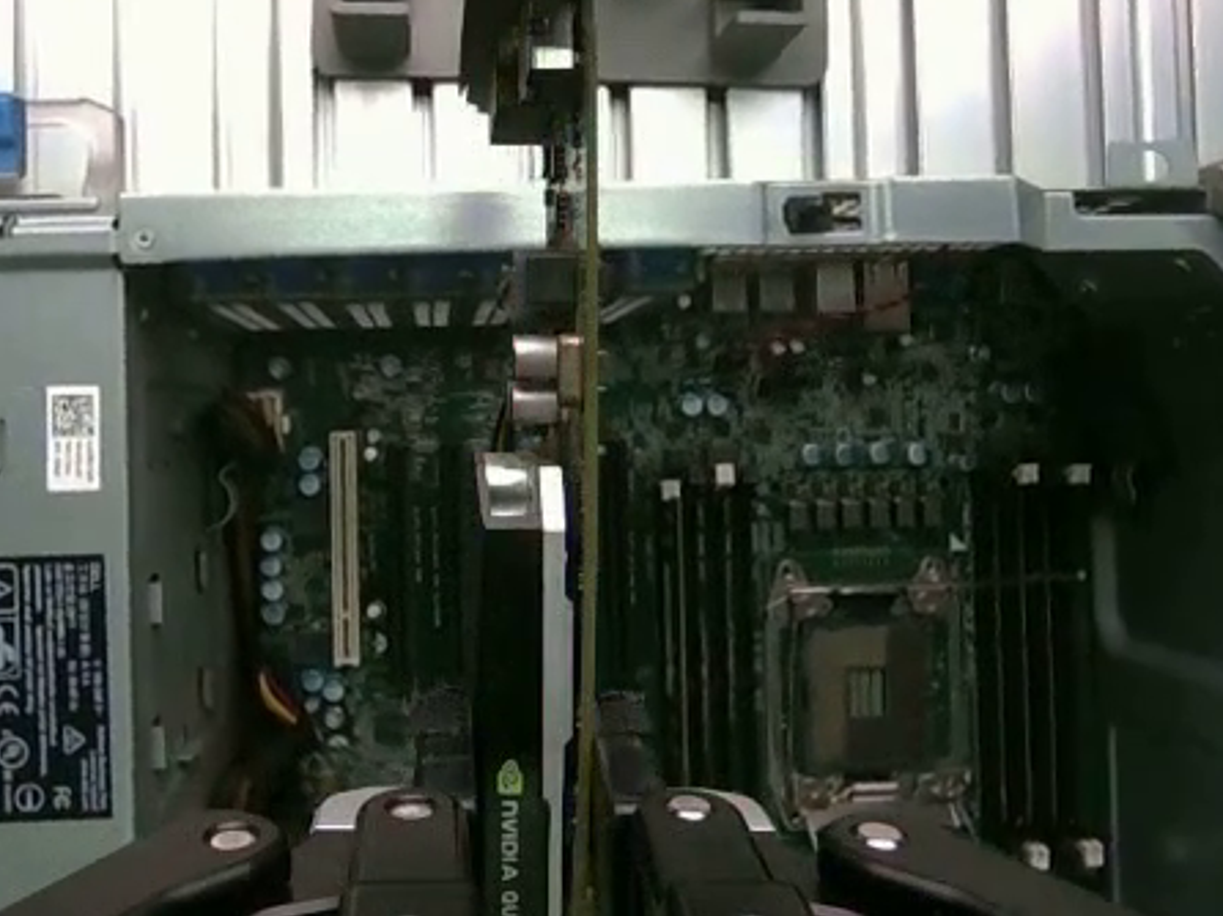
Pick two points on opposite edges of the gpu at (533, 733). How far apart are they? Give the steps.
True size ≈ 1.2 cm
Endpoints: (473, 733), (568, 733)
Apparent size = 568 - 473 = 95 px
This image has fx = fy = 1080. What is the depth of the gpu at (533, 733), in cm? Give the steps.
Distance = focal length × true size / apparent size = 1080 × 1.2 / 95 = 13.6 cm
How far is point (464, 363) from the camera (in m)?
0.413
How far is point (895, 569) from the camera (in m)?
0.415
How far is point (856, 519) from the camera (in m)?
0.413
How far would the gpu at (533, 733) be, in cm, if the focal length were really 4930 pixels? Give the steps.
Distance = focal length × true size / apparent size = 4930 × 1.2 / 95 = 62.3 cm
